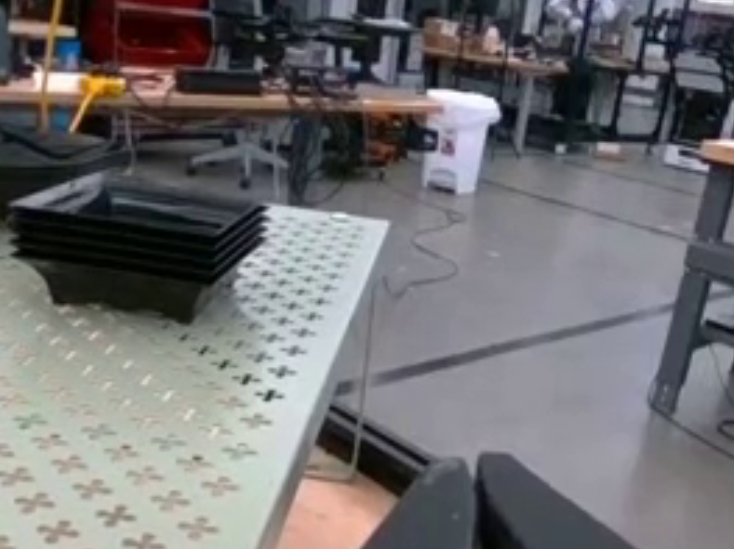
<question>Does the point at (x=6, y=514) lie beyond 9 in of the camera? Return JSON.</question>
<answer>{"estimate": false}</answer>
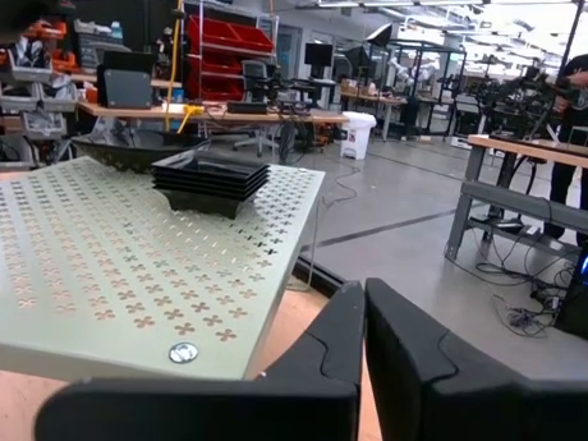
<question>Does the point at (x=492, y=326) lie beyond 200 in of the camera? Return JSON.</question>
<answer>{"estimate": false}</answer>
